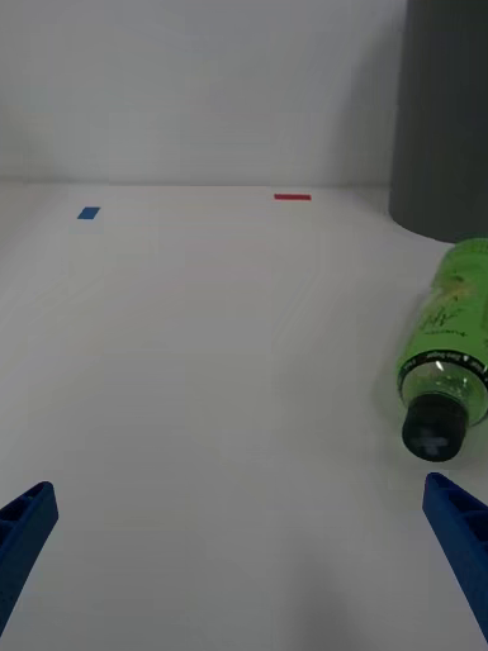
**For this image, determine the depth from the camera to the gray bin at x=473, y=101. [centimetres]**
44.7 cm

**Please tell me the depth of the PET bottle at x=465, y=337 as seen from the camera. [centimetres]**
27.8 cm

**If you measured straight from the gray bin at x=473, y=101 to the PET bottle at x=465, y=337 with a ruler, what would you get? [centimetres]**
27.6 cm

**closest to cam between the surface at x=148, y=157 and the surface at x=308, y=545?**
the surface at x=308, y=545

